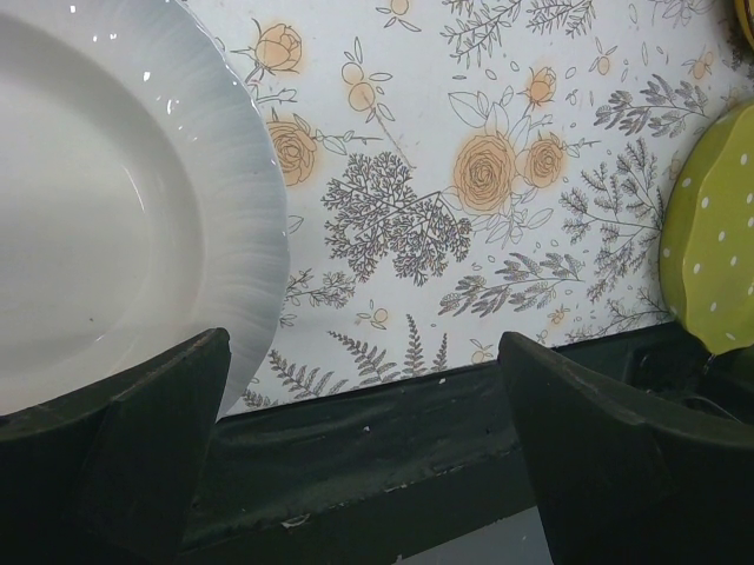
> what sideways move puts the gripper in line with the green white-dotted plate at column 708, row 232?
24.3cm right.
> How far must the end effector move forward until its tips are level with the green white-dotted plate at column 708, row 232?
15.8cm.
